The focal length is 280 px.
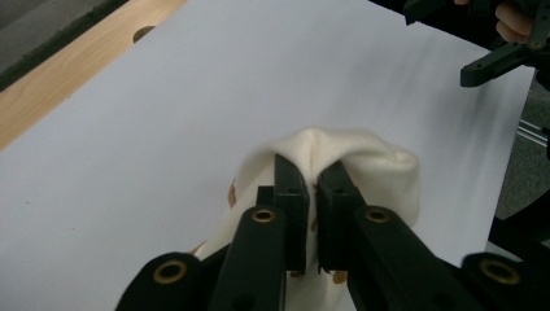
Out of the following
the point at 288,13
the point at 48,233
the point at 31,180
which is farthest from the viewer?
the point at 288,13

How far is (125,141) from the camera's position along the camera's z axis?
324 millimetres

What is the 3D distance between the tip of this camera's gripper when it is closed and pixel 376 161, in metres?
0.04

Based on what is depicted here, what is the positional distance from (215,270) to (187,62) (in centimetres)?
36.3

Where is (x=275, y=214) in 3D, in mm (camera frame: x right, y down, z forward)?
(0, 15, 73)

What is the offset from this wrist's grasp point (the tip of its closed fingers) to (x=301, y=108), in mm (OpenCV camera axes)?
(24, -68, 244)

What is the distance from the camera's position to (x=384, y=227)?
0.07 meters

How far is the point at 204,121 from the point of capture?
0.34 metres

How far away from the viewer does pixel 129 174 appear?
0.31 metres

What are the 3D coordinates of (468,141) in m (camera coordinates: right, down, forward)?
(0.241, -0.017, 0.348)

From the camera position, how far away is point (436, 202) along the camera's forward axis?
0.31 meters

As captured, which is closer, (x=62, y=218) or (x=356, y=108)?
(x=62, y=218)

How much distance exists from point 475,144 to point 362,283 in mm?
360

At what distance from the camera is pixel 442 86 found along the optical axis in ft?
1.26

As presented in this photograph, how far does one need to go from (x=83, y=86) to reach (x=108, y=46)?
9.2 centimetres

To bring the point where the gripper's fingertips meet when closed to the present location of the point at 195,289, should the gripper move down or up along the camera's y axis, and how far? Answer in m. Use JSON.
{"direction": "down", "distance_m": 0.019}

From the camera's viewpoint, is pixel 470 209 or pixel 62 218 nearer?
pixel 62 218

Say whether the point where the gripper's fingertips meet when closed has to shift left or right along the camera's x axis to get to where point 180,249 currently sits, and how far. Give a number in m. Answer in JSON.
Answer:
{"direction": "left", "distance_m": 0.103}

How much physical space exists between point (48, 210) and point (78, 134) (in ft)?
0.30

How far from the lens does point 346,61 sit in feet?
1.29

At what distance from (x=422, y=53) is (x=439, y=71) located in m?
0.04

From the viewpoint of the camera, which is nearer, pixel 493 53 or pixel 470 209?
pixel 493 53

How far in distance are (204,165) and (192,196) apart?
3.8 centimetres

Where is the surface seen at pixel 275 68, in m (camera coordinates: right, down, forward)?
(0.000, -0.119, 0.383)

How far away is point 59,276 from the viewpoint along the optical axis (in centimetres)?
26.1

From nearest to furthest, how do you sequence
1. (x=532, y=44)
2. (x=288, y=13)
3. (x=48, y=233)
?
(x=532, y=44) → (x=48, y=233) → (x=288, y=13)

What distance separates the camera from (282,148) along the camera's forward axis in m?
0.10
